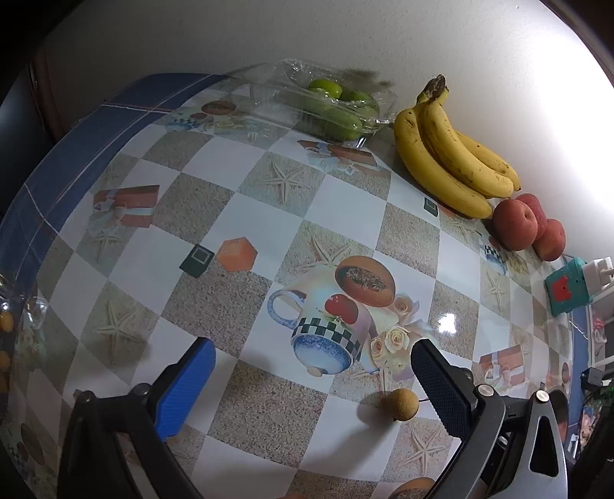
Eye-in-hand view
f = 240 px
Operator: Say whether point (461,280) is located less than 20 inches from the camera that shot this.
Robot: Yes
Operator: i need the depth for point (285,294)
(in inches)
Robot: 7 inches
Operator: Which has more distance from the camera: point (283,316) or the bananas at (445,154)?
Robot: The bananas at (445,154)
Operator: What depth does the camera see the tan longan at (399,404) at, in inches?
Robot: 5 inches
